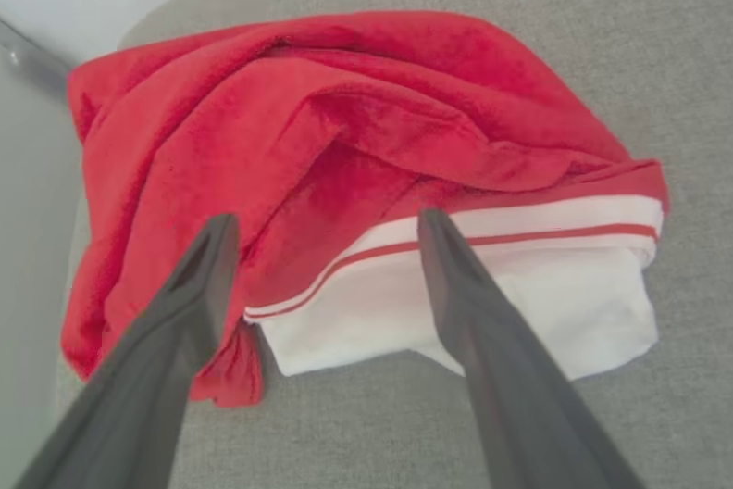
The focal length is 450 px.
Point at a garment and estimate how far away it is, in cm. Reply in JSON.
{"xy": [335, 106], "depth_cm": 15.2}
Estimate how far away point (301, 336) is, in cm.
18.0
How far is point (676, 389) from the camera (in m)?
0.149
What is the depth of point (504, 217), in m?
0.164
